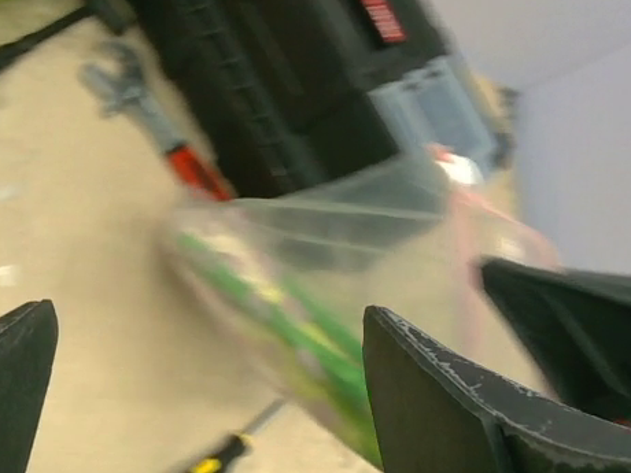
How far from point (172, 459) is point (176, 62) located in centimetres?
37.5

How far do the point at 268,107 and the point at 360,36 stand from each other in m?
0.098

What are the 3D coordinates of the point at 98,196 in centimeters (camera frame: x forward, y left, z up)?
(51.7, 19.9, 3.6)

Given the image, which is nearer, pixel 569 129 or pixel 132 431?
pixel 132 431

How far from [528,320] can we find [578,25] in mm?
846

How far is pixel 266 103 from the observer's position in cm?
52.1

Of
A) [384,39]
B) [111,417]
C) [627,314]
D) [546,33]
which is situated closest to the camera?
[627,314]

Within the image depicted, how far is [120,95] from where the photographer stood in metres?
0.546

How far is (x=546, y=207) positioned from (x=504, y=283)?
2.674ft

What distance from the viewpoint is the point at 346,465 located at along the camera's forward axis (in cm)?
62.9

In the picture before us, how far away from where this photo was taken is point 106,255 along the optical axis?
1.670 ft

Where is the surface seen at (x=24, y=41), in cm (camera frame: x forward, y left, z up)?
(49.4, 26.2, 17.5)

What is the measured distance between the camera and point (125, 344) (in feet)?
1.640

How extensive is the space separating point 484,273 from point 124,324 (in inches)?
12.94

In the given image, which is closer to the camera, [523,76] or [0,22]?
[0,22]

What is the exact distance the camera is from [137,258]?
0.529 m

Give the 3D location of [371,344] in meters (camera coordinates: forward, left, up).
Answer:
(0.140, -0.012, -0.025)

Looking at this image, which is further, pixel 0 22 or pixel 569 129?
pixel 569 129

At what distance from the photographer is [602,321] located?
28.4 centimetres

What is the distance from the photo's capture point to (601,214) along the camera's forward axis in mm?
979

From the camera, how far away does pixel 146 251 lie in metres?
0.537

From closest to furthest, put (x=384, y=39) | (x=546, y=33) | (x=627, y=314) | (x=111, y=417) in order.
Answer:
(x=627, y=314) < (x=111, y=417) < (x=384, y=39) < (x=546, y=33)
